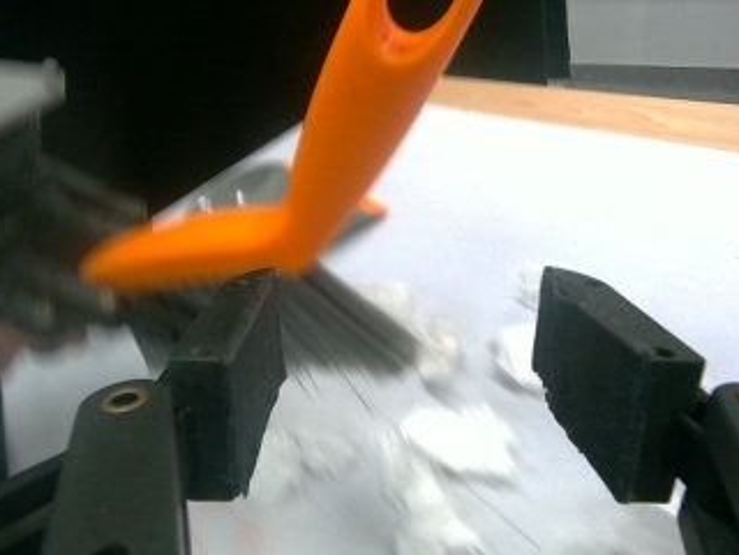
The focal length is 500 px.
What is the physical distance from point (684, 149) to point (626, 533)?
0.286 m

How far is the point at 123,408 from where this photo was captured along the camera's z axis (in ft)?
0.214

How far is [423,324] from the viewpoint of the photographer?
0.317 m

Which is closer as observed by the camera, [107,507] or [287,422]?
[107,507]

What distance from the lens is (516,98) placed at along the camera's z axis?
20.72 inches

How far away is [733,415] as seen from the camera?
0.063m

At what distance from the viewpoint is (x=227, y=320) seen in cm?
8.0

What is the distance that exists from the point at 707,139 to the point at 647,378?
41.4cm

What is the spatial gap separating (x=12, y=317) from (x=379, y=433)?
17.7cm

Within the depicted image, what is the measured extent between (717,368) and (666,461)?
0.208m

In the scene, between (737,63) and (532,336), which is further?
(737,63)

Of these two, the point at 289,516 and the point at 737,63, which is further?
the point at 737,63

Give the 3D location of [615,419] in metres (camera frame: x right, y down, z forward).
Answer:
(0.037, 0.022, 0.076)

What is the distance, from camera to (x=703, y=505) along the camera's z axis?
66mm

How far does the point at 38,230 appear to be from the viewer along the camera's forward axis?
0.650 feet

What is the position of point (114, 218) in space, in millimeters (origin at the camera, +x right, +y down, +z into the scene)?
(-112, -26, 218)

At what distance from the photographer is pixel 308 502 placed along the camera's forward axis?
0.827 ft
